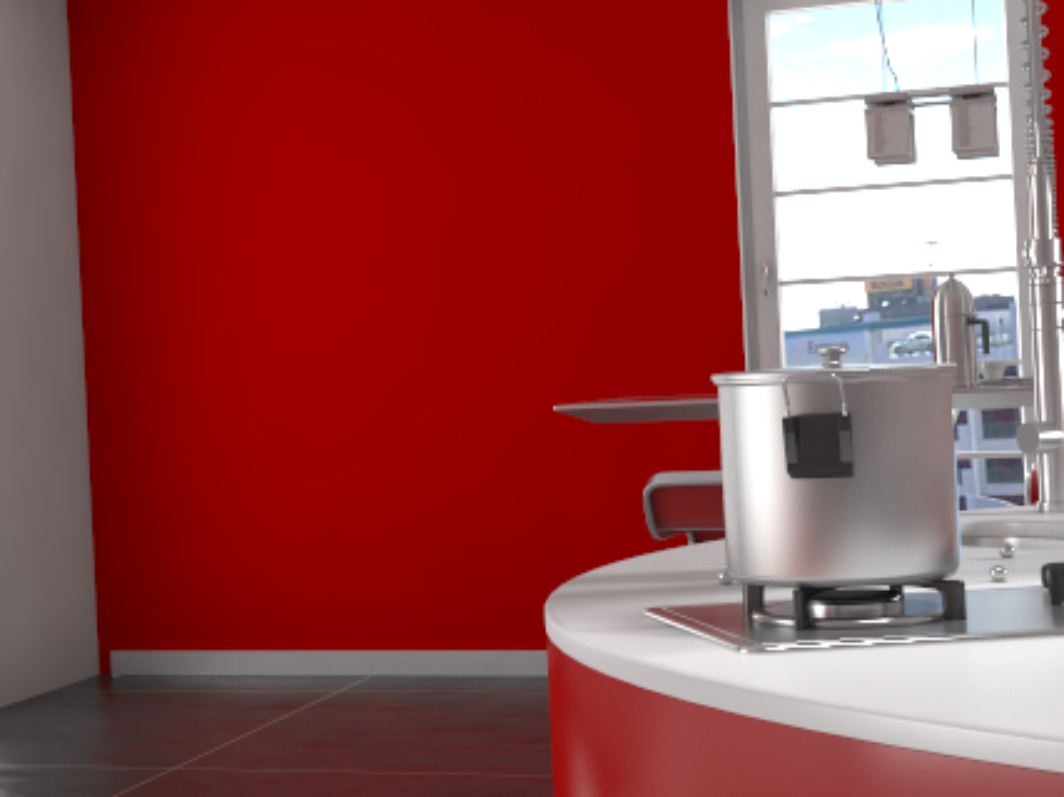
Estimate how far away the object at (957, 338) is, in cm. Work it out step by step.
Opposite edges: (956, 277), (960, 389)
Real size: about 27.8 cm
Size in the image = sqrt((960 - 956)^2 + (389 - 277)^2) = 112 px
Focal length: about 2210 px
Distance from the camera = focal length * real size / size in the image = 2210 * 27.8 / 112 = 548.6 cm
